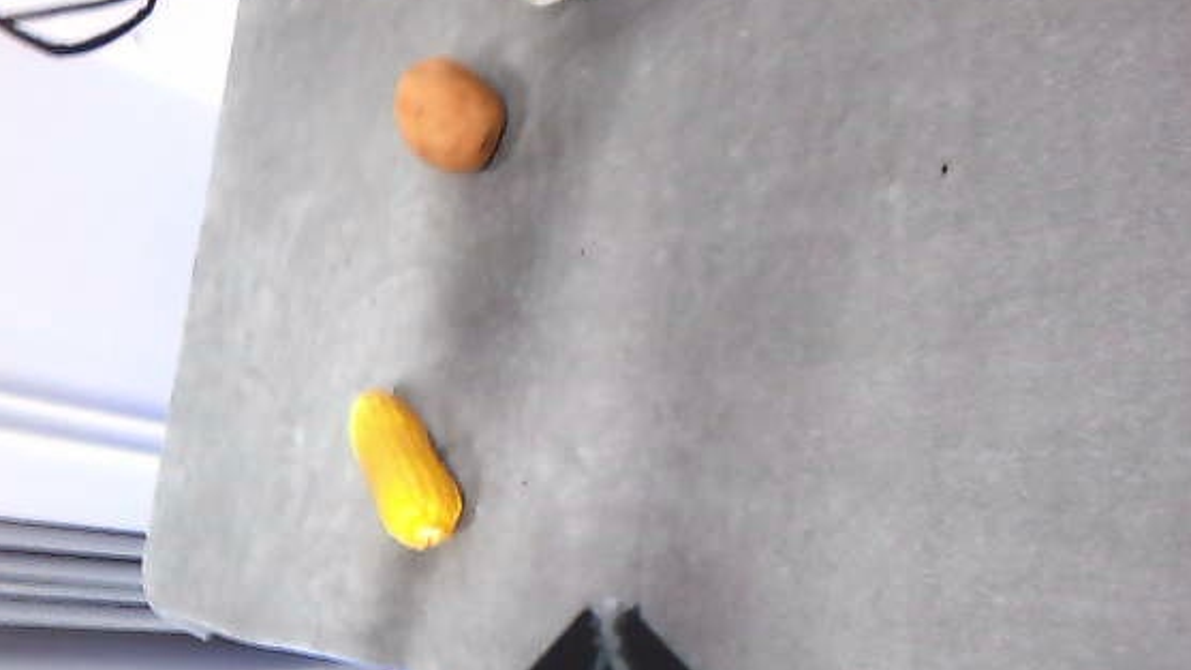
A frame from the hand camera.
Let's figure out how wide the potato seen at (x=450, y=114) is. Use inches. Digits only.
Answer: 2.9
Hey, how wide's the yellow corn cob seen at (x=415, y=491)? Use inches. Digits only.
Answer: 1.8
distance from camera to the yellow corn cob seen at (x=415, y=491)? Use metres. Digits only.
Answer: 0.566
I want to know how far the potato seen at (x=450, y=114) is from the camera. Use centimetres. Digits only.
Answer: 58.8
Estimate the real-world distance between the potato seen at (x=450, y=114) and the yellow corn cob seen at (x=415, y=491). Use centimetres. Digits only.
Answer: 23.0
